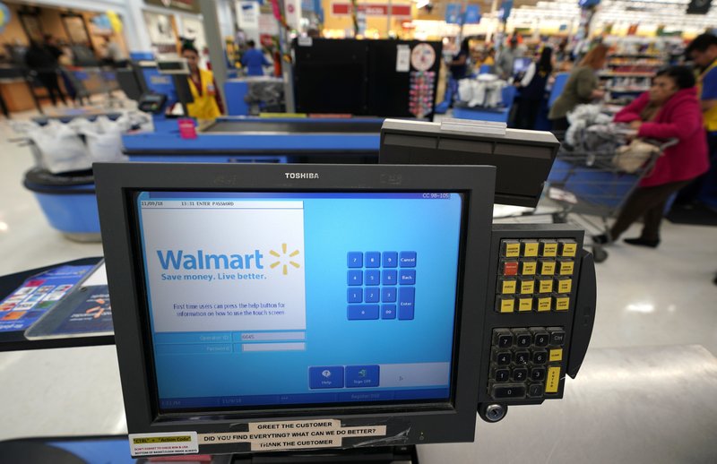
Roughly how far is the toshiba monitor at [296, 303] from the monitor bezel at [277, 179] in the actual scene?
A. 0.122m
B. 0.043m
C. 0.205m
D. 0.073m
A

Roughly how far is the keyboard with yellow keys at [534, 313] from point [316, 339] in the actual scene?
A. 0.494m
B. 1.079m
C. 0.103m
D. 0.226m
D

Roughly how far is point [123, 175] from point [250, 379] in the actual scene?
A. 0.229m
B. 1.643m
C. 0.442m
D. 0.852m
A

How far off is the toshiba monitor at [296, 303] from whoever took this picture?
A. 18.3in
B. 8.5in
A

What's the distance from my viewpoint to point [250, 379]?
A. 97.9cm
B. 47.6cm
B

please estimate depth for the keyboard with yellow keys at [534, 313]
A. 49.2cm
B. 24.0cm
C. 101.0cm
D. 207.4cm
A

